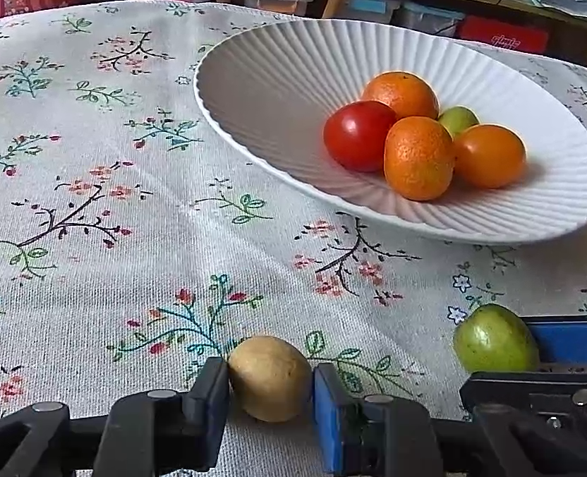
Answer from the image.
Tell me the distance from the viewpoint to pixel (x=529, y=100). Measure in millimeters. Number only. -> 287
Does the camera see pixel (x=284, y=370) at a greater distance than pixel (x=430, y=259)? -> No.
How far away does pixel (x=488, y=118) sit from the point where this was shot? Measure in millimeters. Number only. -> 291
From the camera, how far is pixel (x=43, y=162)? Measure in millimeters. Number only. -> 235
Seen from the camera, which is farther off, pixel (x=259, y=91) or pixel (x=188, y=250)? -> pixel (x=259, y=91)
How far would I have to move to get from pixel (x=284, y=370) to pixel (x=188, y=250) in a straight line? Measure in millimeters. Number only. -> 82
